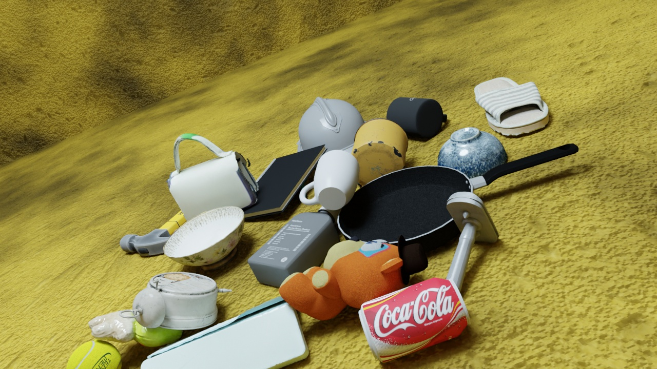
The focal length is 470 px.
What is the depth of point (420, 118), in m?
0.936
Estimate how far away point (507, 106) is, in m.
0.897
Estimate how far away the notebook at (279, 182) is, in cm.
95.8
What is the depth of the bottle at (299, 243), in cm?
73.2
